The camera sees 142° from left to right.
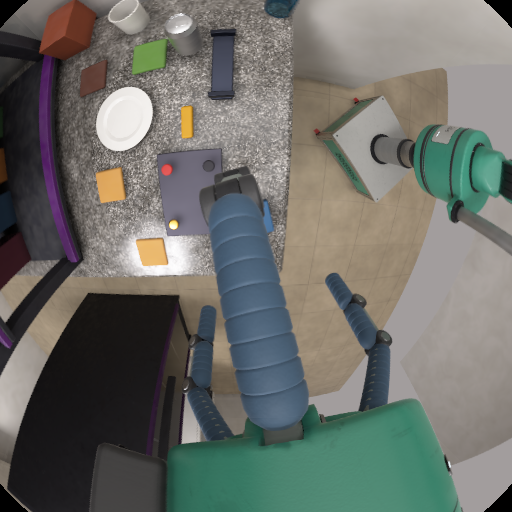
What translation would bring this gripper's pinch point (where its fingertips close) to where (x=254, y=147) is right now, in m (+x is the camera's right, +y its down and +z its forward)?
(-0.008, -0.265, 0.268)

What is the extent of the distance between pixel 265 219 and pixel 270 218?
1.3 cm

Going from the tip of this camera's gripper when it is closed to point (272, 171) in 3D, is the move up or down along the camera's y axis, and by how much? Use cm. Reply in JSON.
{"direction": "up", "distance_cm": 21.5}

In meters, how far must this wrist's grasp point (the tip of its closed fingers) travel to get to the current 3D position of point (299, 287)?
1.783

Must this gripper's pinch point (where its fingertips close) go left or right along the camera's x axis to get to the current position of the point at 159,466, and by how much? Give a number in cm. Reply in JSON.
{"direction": "left", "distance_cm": 3.2}

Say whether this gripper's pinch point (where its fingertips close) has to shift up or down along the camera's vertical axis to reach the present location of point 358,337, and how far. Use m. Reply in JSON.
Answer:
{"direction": "down", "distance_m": 0.051}

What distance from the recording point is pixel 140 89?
321 millimetres

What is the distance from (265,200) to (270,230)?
81 millimetres

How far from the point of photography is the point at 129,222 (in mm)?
501

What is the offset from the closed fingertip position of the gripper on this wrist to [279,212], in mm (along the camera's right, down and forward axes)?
(57, -123, 359)

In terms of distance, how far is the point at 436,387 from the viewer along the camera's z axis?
7.282ft

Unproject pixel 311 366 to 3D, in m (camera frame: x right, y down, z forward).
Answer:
(0.844, 1.680, 2.757)

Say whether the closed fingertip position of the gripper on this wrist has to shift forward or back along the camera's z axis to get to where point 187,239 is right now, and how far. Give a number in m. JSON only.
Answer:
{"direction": "forward", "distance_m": 0.372}

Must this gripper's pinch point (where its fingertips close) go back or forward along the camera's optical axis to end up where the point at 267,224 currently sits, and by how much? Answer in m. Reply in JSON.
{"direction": "forward", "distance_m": 0.348}

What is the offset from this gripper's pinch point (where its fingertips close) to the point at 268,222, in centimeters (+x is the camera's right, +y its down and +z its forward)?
(2.7, -9.3, 34.5)

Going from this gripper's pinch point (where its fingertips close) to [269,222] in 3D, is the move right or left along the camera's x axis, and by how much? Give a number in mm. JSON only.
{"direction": "right", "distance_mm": 30}

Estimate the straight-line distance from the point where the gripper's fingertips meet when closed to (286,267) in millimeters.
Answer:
1604

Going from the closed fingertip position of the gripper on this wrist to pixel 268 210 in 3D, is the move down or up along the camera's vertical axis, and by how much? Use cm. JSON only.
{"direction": "up", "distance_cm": 12.1}

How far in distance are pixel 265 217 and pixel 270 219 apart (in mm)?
14

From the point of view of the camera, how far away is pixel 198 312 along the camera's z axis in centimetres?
193.8
